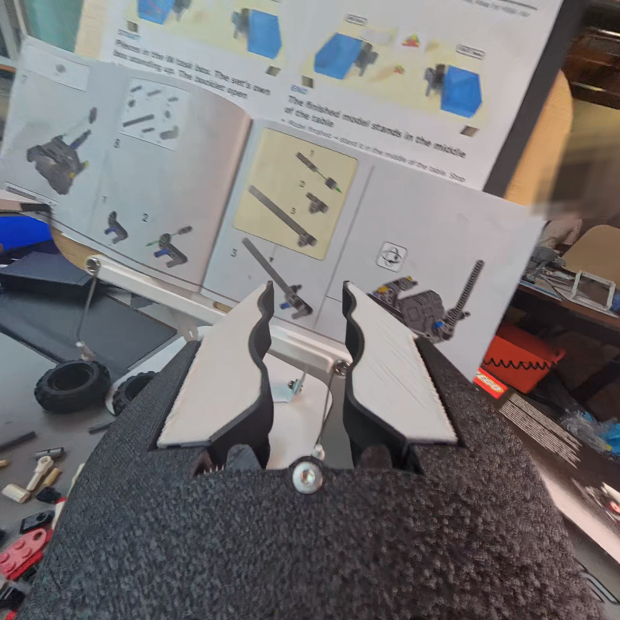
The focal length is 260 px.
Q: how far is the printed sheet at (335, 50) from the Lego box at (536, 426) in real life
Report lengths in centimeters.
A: Approximately 30.6 cm.
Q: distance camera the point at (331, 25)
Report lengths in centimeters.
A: Approximately 16.6 cm.
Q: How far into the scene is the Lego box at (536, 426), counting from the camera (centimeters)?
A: Approximately 20.4 cm.
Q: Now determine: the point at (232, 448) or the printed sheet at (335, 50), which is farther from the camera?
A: The printed sheet at (335, 50).
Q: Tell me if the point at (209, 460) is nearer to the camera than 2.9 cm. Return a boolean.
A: False
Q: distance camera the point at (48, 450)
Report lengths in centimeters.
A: Approximately 22.2 cm.
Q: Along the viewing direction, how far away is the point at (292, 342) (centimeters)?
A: Approximately 17.2 cm.
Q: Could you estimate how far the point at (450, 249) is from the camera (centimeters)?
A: Approximately 16.3 cm.
